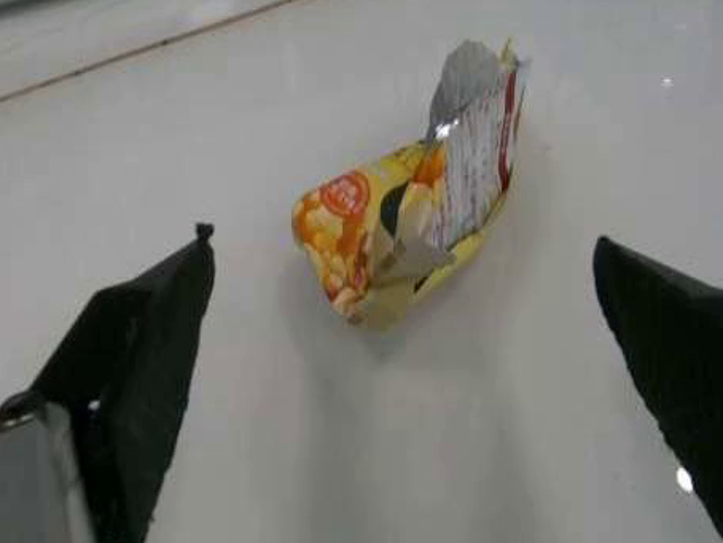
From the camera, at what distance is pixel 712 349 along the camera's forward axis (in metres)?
0.090

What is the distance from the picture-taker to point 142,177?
0.228 metres

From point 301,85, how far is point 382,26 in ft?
0.171

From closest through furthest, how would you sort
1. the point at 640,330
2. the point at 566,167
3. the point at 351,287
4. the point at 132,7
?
the point at 640,330 < the point at 351,287 < the point at 566,167 < the point at 132,7

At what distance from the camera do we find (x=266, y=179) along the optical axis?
0.220 meters

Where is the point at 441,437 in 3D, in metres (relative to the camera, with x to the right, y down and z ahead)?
(0.025, 0.038, 0.160)

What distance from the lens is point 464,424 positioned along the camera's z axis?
0.161 m

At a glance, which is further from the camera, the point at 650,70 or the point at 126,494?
the point at 650,70

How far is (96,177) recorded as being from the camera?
23.1 centimetres

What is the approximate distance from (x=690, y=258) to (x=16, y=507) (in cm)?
20.0

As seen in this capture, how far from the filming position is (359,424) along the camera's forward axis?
0.164 m

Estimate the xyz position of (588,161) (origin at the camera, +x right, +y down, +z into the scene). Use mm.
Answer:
(91, -33, 208)

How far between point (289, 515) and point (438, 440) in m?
0.048

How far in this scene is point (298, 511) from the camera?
0.500 feet

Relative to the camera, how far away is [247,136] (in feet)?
0.770

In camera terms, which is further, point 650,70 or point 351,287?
point 650,70

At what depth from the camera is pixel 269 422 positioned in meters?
0.166

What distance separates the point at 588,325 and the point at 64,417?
0.154 metres

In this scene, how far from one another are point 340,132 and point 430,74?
0.051 m

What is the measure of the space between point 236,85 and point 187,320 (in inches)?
6.62

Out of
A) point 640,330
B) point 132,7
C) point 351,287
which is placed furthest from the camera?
point 132,7

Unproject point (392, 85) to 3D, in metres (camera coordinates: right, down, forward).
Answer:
(0.015, -0.066, 0.243)
